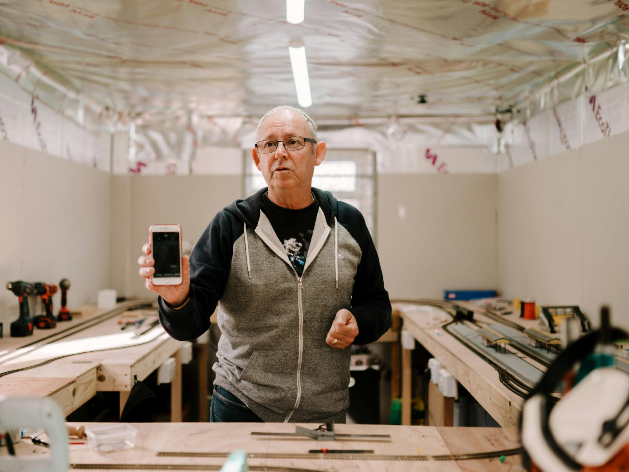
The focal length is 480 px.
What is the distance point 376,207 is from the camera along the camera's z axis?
413 cm

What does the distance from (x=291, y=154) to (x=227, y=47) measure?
4.34 feet

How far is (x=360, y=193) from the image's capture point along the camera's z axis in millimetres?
4146

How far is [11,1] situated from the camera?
1.92 m

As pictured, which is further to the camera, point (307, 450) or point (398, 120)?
point (398, 120)

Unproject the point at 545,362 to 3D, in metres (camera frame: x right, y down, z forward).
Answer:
(0.95, 0.52, 1.98)

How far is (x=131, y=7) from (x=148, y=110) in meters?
2.08

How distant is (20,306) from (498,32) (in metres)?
2.75

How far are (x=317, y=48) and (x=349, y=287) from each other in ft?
4.90

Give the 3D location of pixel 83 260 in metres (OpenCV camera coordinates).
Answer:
(-1.69, 0.18, 3.49)

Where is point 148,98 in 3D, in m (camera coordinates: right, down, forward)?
(-1.25, -1.03, 3.58)

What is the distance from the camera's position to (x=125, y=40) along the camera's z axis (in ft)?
7.73

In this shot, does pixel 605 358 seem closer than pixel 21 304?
Yes

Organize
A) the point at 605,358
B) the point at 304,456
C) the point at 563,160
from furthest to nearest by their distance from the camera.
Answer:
the point at 563,160 → the point at 304,456 → the point at 605,358

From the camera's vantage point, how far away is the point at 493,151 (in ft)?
13.5

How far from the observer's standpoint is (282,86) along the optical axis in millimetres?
3228

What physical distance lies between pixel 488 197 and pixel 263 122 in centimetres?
308

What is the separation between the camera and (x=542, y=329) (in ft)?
8.40

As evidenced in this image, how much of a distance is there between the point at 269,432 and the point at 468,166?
3.42 meters

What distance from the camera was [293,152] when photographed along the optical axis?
4.75 feet

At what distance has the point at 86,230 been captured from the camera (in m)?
3.54

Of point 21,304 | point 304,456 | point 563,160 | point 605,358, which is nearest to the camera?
point 605,358

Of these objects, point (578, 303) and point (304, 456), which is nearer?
point (304, 456)
